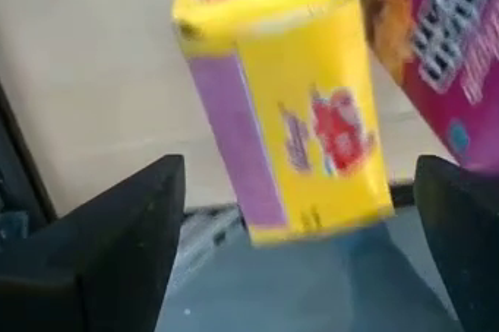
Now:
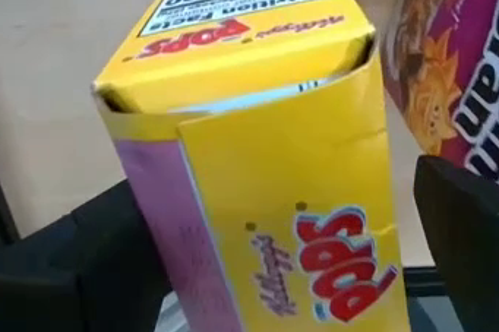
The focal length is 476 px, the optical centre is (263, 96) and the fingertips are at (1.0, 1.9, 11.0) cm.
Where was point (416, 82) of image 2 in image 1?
[380, 20]
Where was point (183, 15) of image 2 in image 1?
out of view
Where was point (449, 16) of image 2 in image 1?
out of view
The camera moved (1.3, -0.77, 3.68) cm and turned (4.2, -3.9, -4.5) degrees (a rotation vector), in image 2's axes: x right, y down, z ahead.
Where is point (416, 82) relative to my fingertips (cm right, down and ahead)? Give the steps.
Same point in image 1: (380, 20)
Lens distortion: small
Corrected for the turn = (380, 20) rotated by (-4.2, 3.9, 4.5) degrees = (418, 65)
Parallax in y = 65 - 82 = -17 px
Pixels from centre = 65 - 96 = -31 px
Depth = (focal length · move down - pixels from centre · move ahead) / parallax = (476 · (-0.77) - (-31) · 3.68) / (-17) = (-366.52 - (-114.08)) / (-17) = -252.44 / (-17) = 14.8 cm
Right of the camera = (x - centre x) · depth / focal length = (416 - 263) · 14.8 / 476 = 4.8 cm
Down from the camera = (y - centre y) · depth / focal length = (82 - 96) · 14.8 / 476 = -0.4 cm
From the fingertips = (right, down, depth) - fingertips = (4.8, -0.4, 14.8) - (1.0, 1.9, 11.0) = (3.8, -2.3, 3.8) cm
Is that point where the fingertips would close? no
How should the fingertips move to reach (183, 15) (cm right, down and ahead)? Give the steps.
Same point in image 1: out of view, so can't triangulate
Depth by eye ≈ 9.2 cm
Right of the camera = (x - centre x) · depth / focal length = (183 - 263) · 9.2 / 476 = -1.5 cm
Down from the camera = (y - centre y) · depth / focal length = (15 - 96) · 9.2 / 476 = -1.6 cm
From the fingertips = (right, down, depth) - fingertips = (-1.5, -1.6, 9.2) - (1.0, 1.9, 11.0) = (-2.5, -3.5, -1.8) cm
Is that point where the fingertips would close? no
